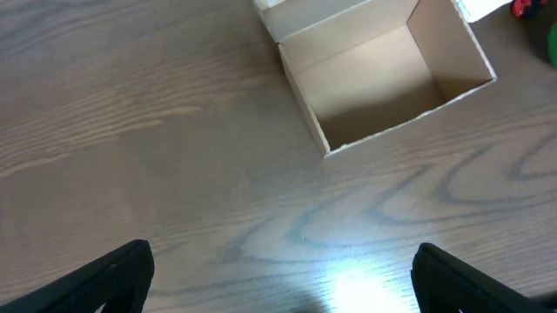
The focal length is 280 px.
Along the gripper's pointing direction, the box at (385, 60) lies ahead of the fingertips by 350 millimeters.
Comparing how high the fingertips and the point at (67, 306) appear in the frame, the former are higher.
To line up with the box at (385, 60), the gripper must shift right.
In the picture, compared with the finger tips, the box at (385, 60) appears higher.
